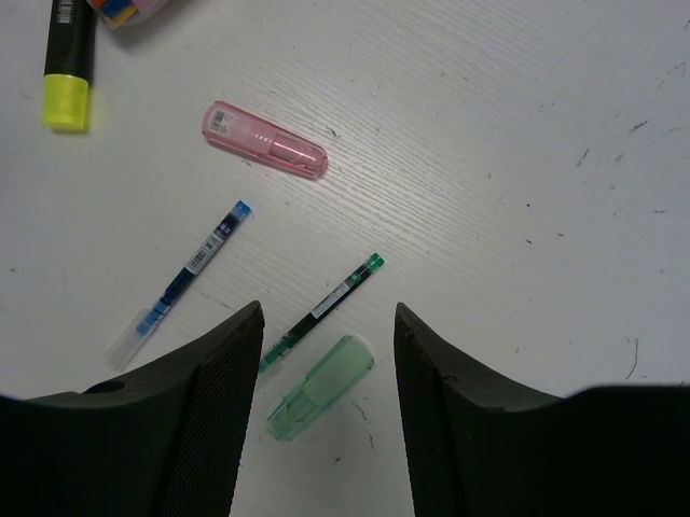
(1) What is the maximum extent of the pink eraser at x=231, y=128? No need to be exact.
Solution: Approximately 9 centimetres.
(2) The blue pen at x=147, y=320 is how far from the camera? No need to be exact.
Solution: Approximately 28 centimetres.
